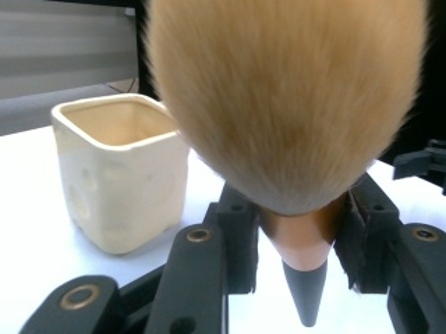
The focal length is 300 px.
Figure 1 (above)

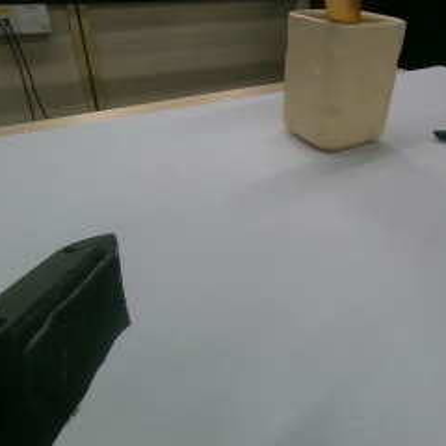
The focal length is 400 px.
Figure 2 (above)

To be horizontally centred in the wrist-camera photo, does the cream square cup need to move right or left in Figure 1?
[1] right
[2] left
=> [1]
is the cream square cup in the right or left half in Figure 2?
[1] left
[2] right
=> [2]
